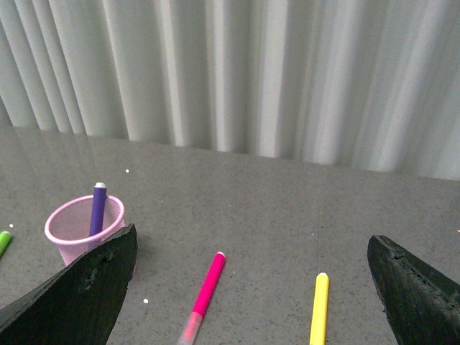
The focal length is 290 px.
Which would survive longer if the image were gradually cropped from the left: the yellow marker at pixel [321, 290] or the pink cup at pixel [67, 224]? the yellow marker
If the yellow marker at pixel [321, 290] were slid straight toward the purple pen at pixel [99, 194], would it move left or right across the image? left
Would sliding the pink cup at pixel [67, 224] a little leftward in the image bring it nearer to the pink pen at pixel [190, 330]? no
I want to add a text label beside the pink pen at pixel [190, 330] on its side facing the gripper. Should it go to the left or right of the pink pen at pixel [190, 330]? right
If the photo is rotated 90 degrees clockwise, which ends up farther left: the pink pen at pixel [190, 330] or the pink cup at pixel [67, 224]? the pink pen
